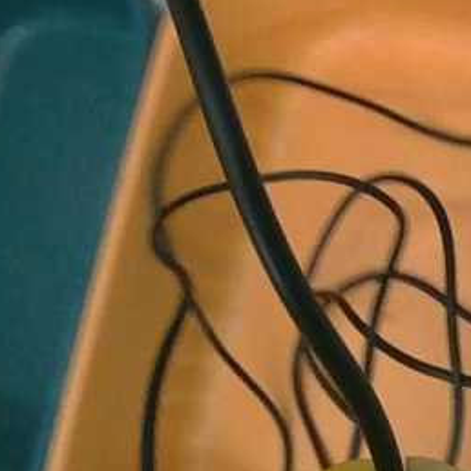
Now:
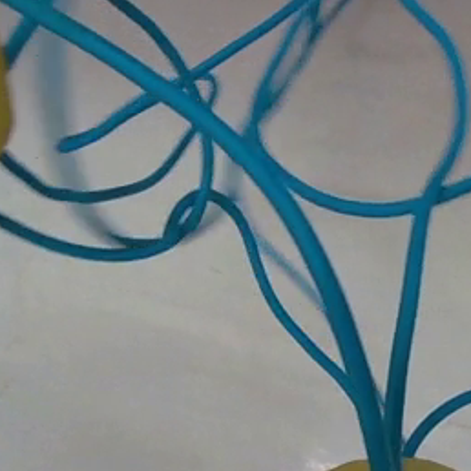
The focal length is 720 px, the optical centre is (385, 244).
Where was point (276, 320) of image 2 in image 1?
out of view
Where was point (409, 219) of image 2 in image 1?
out of view
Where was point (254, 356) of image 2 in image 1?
out of view
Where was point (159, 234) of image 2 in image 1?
out of view
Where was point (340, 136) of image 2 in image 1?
out of view
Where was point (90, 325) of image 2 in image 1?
out of view
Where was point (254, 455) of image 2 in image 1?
out of view
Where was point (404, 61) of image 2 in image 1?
out of view
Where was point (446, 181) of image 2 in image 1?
out of view
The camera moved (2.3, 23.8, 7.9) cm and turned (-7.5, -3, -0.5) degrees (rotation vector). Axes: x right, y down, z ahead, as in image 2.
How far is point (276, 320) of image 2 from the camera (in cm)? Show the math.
Same point in image 1: out of view, so can't triangulate
Estimated depth: about 20.4 cm
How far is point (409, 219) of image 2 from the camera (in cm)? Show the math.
Same point in image 1: out of view, so can't triangulate
Estimated depth: about 18.7 cm
